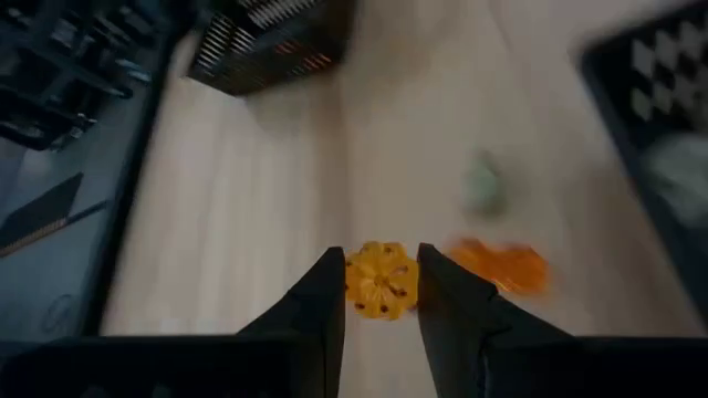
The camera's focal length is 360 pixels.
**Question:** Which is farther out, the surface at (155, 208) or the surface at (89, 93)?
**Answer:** The surface at (89, 93)

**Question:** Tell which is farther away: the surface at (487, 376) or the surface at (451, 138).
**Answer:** The surface at (451, 138)

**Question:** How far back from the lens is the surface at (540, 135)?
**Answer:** About 181 mm

